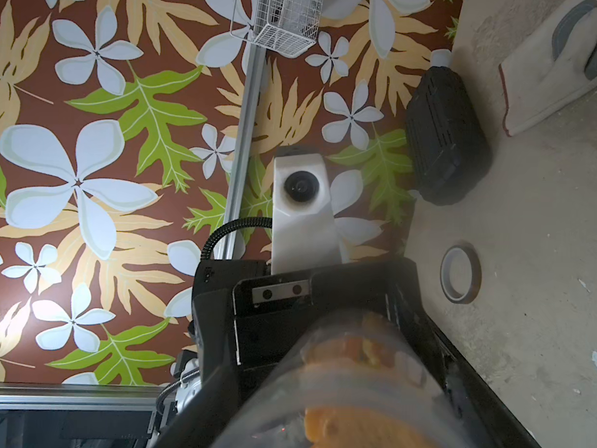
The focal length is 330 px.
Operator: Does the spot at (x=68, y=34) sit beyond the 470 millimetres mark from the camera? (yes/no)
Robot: yes
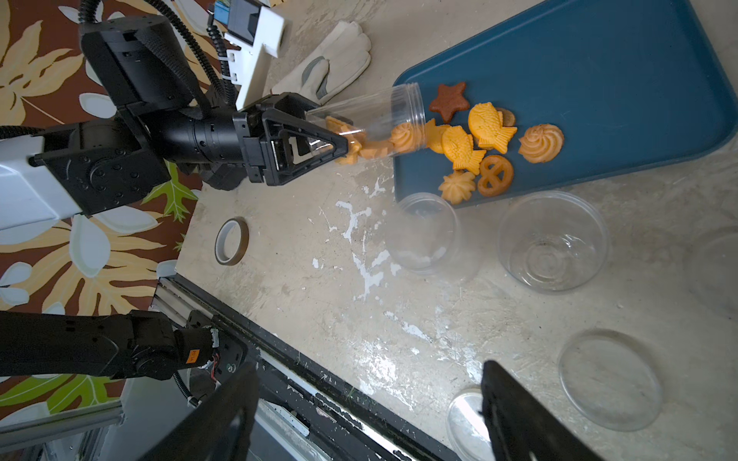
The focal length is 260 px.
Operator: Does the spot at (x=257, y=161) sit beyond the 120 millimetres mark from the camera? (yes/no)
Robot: yes
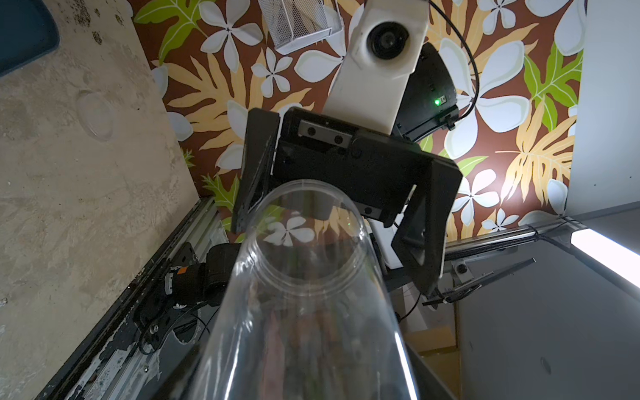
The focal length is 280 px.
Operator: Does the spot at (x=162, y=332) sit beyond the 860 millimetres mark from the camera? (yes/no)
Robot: no
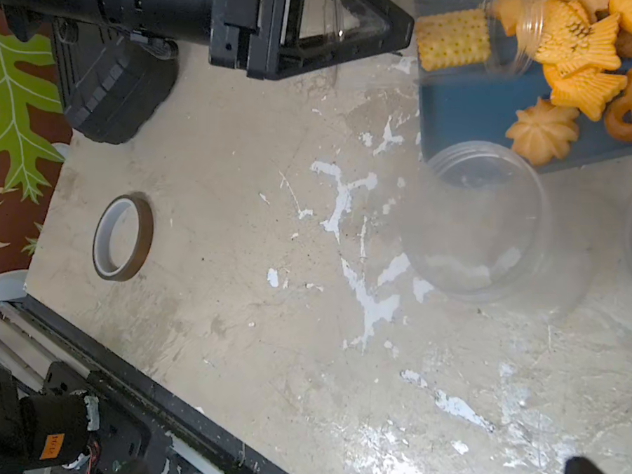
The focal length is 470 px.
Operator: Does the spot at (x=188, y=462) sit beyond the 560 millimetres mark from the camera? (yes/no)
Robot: no
